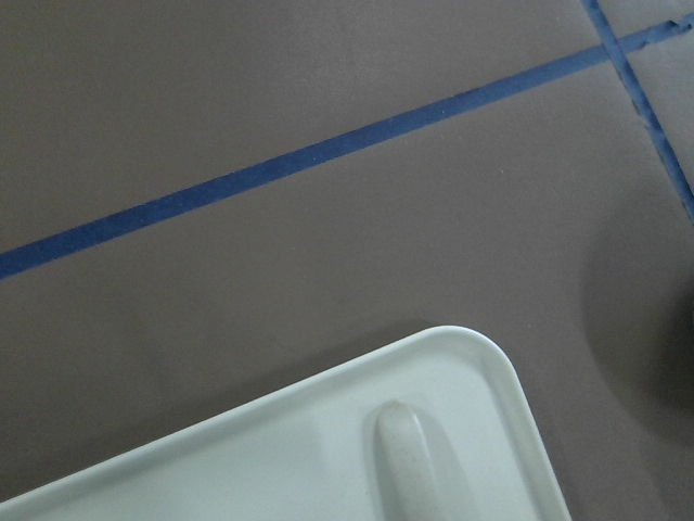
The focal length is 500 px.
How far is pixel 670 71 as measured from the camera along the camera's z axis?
28.5cm

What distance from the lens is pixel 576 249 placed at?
255 mm

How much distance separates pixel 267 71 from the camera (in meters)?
0.237

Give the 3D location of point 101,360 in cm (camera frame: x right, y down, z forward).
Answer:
(-10.0, 4.0, 20.5)

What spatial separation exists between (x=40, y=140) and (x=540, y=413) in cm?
25.4

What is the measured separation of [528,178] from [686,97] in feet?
0.382

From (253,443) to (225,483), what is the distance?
0.062 ft

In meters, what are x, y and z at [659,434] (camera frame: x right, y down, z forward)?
(0.155, 0.085, 0.250)

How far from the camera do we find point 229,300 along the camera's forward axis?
21.8cm

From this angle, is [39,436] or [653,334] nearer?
[39,436]

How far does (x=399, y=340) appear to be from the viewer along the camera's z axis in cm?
23.0

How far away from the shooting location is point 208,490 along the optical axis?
20.3cm

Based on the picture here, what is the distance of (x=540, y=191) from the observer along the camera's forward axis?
10.09 inches

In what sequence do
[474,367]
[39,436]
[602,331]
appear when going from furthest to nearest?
[602,331] → [474,367] → [39,436]

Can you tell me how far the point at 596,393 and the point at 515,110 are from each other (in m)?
0.148

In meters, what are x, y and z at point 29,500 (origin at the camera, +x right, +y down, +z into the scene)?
(-0.118, 0.088, 0.186)

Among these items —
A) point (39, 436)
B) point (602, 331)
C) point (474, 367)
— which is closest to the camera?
point (39, 436)

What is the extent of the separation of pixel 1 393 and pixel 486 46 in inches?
10.74

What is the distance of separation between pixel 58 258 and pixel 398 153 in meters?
0.157

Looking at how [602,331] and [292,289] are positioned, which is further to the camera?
[602,331]

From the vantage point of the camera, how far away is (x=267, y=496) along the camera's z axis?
0.207 metres

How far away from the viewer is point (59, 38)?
22.0cm
